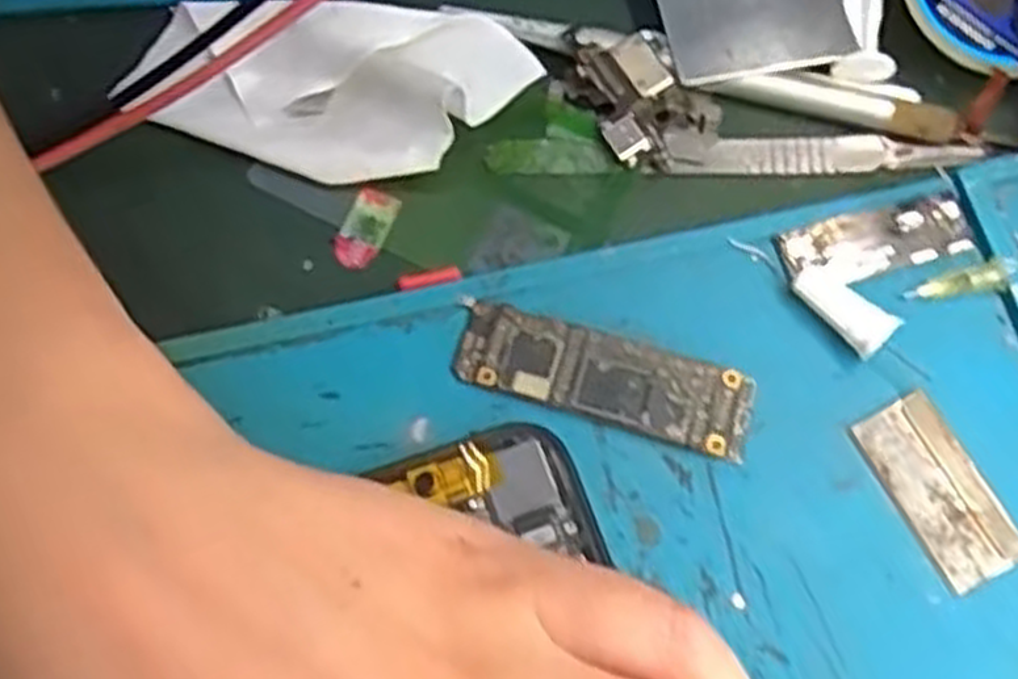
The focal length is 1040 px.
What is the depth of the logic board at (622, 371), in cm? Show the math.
Edges: (460, 336), (750, 423)
True span ≈ 6.6 cm
Apparent span = √((750 - 460)² + (423 - 336)²) = 303 px
Depth = focal length × true span / apparent span = 1040 × 6.6 / 303 = 22.7 cm
